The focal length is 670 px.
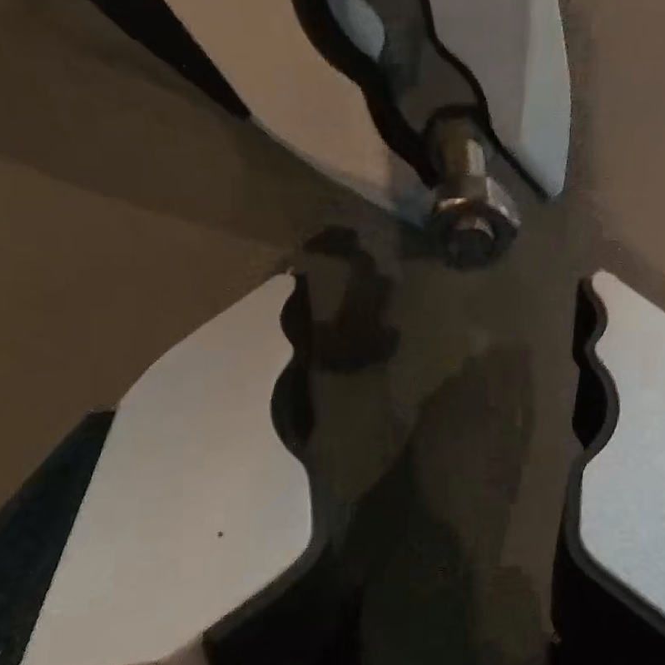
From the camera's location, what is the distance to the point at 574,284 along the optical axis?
6.15 inches

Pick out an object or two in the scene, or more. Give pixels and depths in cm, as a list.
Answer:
- bolt (454, 147): 13.3 cm

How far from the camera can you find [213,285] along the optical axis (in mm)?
171

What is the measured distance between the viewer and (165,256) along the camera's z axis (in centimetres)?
17.6

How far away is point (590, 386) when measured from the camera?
9.4 centimetres

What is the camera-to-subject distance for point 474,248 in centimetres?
12.2

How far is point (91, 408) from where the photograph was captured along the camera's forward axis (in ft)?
0.551

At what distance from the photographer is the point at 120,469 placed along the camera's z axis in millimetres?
87

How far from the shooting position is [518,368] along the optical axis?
15.3 centimetres
